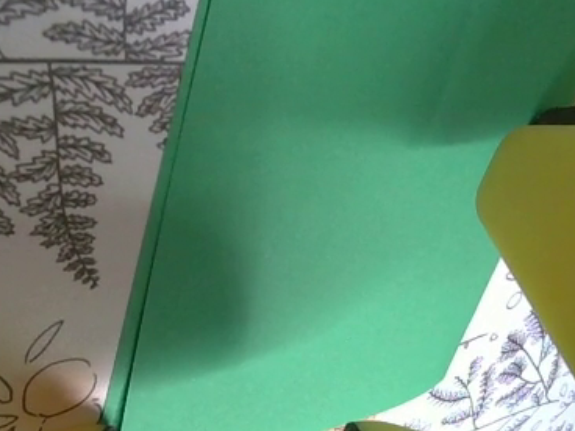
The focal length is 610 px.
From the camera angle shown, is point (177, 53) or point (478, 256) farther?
point (478, 256)

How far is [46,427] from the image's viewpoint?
81mm

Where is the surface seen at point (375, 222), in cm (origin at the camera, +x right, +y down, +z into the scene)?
(1.5, 0.1, 10.8)

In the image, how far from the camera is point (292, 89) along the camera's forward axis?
82mm

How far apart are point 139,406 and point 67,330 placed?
2.2 cm

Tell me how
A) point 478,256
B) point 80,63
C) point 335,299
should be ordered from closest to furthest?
point 80,63
point 335,299
point 478,256

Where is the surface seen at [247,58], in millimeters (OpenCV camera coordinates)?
(-5, -19, 74)

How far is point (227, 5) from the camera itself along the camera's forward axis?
0.07 meters

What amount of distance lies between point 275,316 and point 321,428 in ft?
0.14

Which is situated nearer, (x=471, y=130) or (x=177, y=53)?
(x=177, y=53)

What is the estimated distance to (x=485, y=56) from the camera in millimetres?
106

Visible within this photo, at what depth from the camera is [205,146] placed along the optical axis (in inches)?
3.01

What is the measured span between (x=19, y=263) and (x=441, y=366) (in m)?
0.12

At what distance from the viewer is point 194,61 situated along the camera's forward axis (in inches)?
2.74

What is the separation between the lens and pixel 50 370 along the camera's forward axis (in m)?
0.08

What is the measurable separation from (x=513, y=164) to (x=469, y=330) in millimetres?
74

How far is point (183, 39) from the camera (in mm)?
67

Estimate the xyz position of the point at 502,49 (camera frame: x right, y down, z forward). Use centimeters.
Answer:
(3.6, -2.8, 10.8)

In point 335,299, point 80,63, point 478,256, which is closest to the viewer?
point 80,63

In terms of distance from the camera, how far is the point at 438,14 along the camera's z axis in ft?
0.30

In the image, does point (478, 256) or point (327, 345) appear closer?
point (327, 345)

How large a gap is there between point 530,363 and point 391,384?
0.263 ft

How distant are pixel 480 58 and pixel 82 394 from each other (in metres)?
0.08
